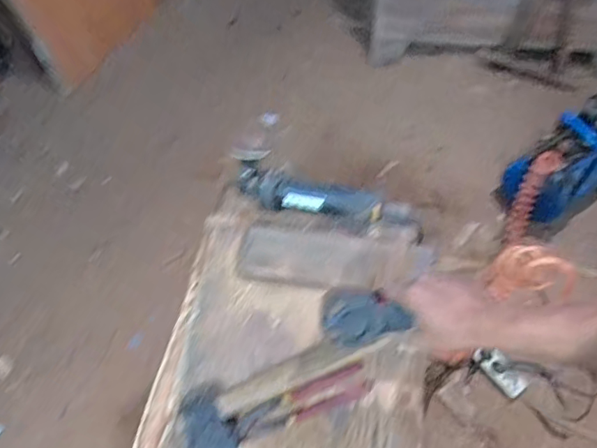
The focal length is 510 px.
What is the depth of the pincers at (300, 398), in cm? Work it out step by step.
Opposite edges: (236, 434), (365, 376)
Physical size ≈ 20.4 cm
Size in the image = √((365 − 236)² + (434 − 376)²) = 141 px
Distance = focal length × physical size ÷ size in the image = 510 × 20.4 ÷ 141 = 73.8 cm
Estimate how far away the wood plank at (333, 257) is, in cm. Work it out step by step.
Opposite edges: (238, 251), (409, 268)
Physical size ≈ 28.0 cm
Size in the image = √((409 − 238)² + (268 − 251)²) = 172 px
Distance = focal length × physical size ÷ size in the image = 510 × 28.0 ÷ 172 = 83.0 cm
